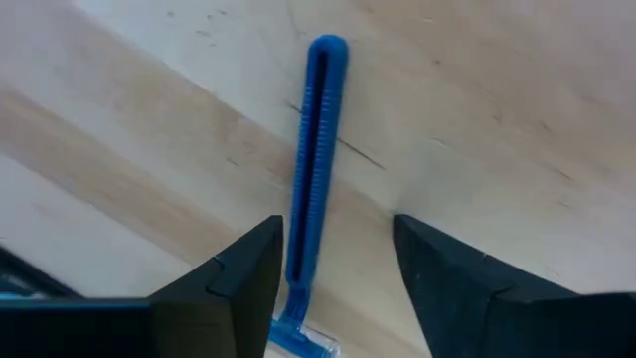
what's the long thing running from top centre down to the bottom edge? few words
a blue disposable razor
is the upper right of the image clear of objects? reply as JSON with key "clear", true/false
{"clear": true}
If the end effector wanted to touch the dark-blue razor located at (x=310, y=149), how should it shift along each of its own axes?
left by 12 mm; up by 31 mm; back by 5 mm
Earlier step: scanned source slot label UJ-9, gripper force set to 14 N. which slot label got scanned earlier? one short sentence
The scanned slot label was UJ-9.
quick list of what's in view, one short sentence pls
I can see a blue razor, two black gripper fingers, a wooden surface and part of a dark object at the lower left edge.
